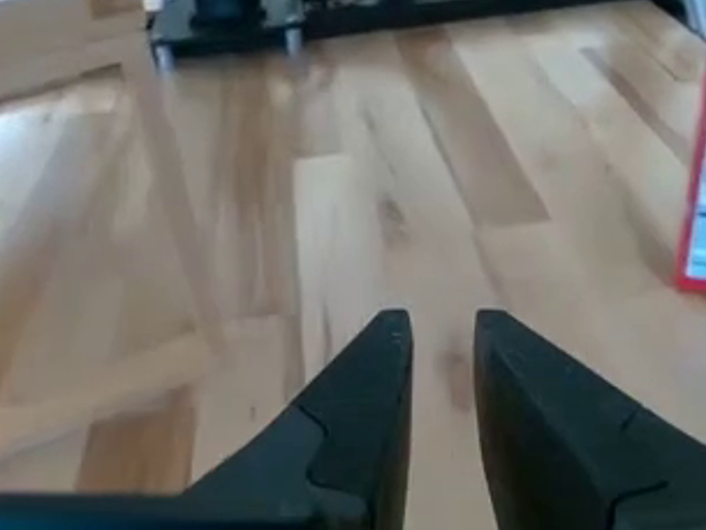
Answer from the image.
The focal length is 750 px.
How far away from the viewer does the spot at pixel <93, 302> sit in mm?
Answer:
370 mm
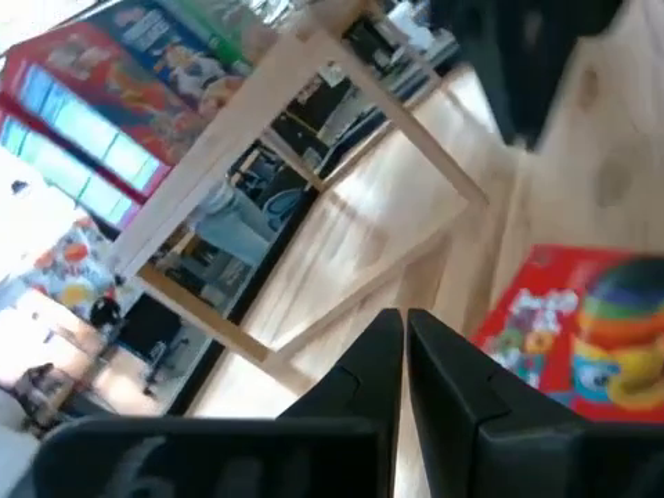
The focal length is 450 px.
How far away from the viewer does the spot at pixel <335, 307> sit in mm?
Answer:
366 mm
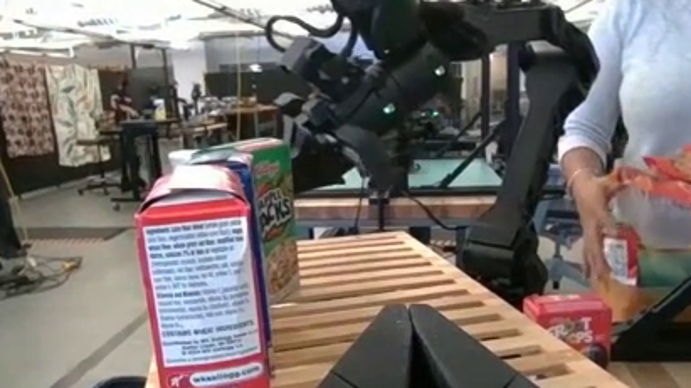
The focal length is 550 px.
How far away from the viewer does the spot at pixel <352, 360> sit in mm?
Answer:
77 mm
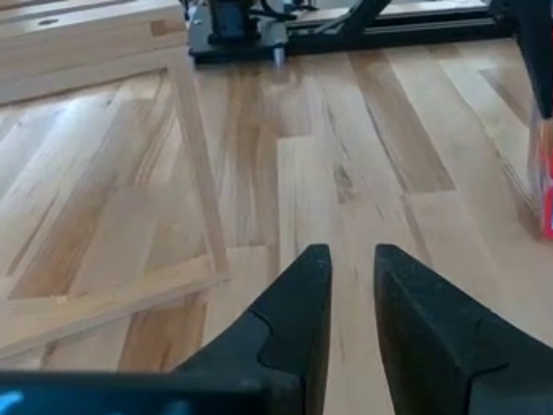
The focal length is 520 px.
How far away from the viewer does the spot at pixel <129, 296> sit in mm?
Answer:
314 mm
